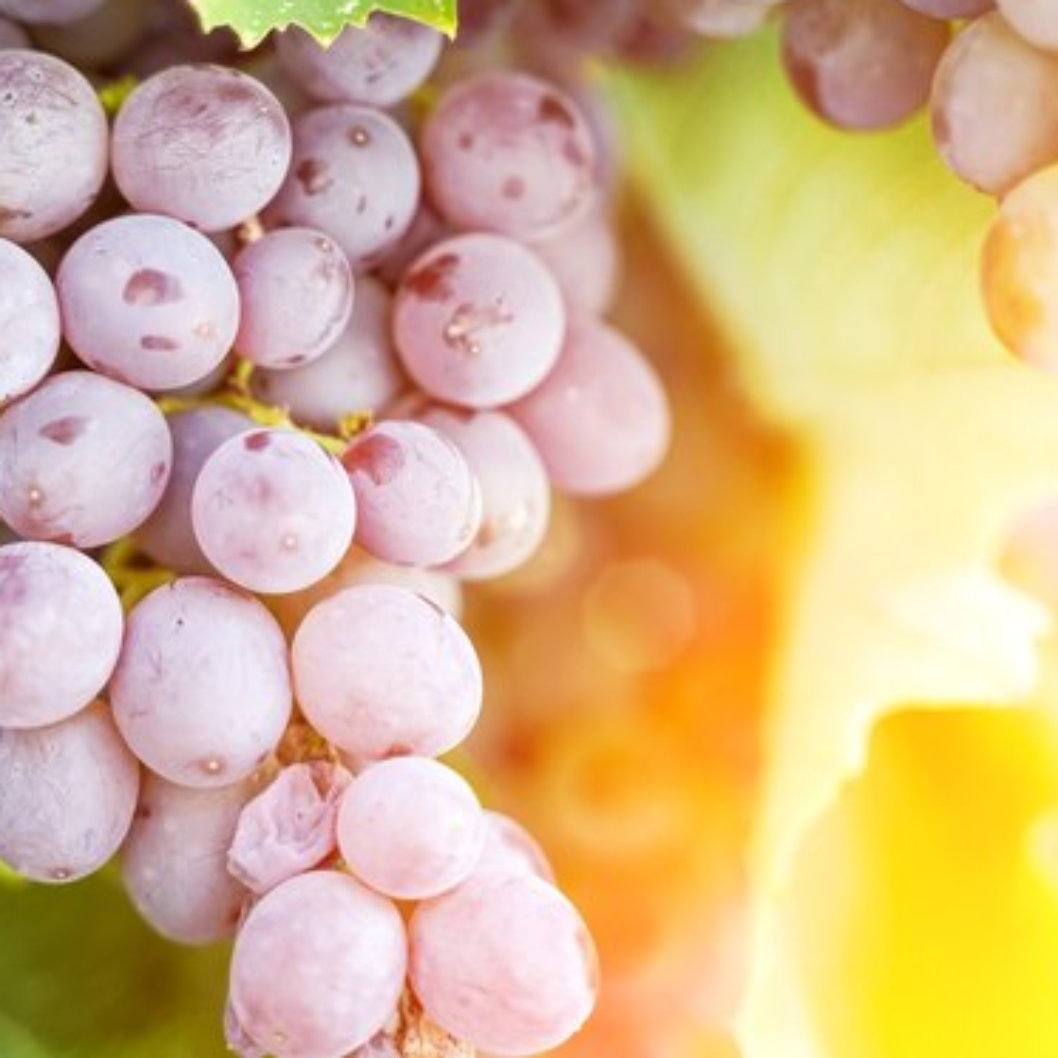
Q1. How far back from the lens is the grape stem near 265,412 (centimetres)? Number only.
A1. 29.3

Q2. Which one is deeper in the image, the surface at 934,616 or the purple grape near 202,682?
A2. surface at 934,616

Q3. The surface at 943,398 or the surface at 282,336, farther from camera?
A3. surface at 943,398

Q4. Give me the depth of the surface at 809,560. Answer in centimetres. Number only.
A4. 37.3

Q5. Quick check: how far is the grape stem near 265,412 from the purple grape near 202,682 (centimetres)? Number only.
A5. 3.5

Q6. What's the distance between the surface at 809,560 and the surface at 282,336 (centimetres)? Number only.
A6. 11.2

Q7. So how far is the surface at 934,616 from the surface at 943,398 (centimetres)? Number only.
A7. 2.7

